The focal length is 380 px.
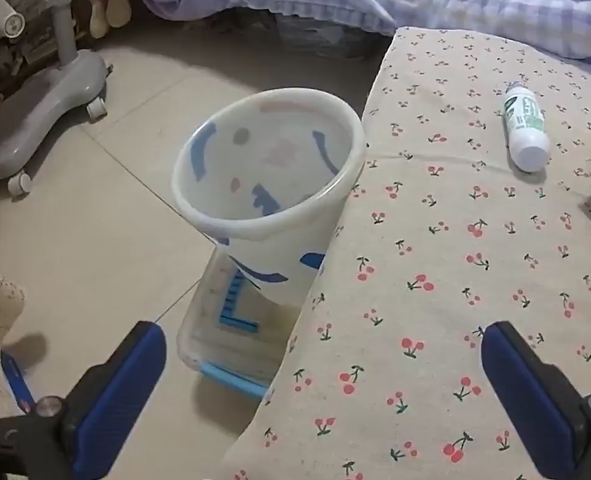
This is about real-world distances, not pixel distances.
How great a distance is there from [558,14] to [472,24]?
0.494 ft

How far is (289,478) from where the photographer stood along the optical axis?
0.18 metres

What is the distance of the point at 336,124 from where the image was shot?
1.211 feet

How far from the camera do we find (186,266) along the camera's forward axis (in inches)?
25.57

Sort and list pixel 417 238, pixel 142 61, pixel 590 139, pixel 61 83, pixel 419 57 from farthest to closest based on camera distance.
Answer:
pixel 142 61, pixel 61 83, pixel 419 57, pixel 590 139, pixel 417 238

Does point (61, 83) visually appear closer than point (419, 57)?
No

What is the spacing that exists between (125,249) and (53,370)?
0.27 meters

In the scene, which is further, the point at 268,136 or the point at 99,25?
the point at 99,25

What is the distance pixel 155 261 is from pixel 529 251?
0.60 m

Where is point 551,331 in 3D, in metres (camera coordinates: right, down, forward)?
(0.167, 0.063, 0.203)

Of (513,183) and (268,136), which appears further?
(268,136)

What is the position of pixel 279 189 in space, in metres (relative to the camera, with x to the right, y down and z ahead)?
(-0.022, -0.067, 0.496)

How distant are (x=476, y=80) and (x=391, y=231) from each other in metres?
0.25

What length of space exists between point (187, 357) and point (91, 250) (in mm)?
405

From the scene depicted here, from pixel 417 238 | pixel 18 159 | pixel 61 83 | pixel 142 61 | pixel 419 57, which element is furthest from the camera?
pixel 142 61

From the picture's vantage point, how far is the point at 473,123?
327 millimetres

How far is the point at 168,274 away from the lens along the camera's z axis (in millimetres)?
642

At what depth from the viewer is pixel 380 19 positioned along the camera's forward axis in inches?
24.31

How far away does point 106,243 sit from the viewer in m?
0.69

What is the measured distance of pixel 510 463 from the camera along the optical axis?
159 mm

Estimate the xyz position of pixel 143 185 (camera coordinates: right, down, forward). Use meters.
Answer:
(-0.335, -0.115, 0.777)

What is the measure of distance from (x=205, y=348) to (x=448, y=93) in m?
0.40

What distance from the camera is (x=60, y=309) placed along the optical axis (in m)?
0.61
